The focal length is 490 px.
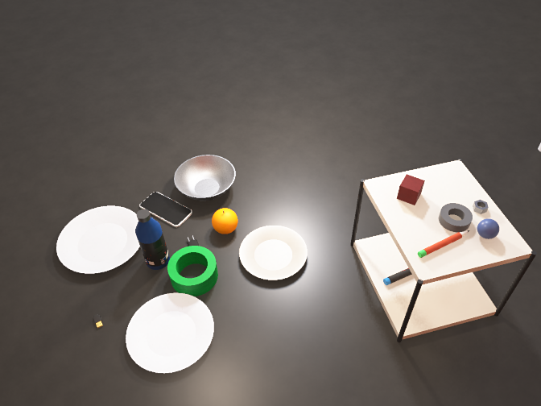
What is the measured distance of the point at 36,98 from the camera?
172.7 centimetres

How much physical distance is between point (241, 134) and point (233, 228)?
41.3 cm

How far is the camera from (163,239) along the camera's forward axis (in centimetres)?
117.1

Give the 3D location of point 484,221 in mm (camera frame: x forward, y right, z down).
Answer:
(954, 412, 37)

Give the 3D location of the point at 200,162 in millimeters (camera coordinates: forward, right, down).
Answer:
(1430, -203, -118)

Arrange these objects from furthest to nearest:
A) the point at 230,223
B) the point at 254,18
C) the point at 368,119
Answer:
the point at 254,18 > the point at 368,119 > the point at 230,223

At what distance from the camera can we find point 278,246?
1254 millimetres

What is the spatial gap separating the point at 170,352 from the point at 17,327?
36.8 centimetres

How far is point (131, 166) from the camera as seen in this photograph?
147.7 cm

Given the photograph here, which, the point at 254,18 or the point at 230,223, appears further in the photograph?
the point at 254,18

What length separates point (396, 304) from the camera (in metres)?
1.121

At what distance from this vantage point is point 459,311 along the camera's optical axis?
43.56 inches

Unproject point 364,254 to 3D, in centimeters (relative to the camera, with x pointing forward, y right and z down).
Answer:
(121.9, 23.2, 12.6)

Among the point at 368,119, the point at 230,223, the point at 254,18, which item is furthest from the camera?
the point at 254,18

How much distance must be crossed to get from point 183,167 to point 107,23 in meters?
1.049

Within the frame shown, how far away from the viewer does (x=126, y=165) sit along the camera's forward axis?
148.0cm

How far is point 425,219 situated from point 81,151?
106.2 cm

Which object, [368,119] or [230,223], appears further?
[368,119]

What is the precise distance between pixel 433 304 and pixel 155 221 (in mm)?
663

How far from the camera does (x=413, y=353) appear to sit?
1057 millimetres

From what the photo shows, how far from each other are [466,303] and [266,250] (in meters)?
0.484

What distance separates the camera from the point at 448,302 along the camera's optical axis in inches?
44.19
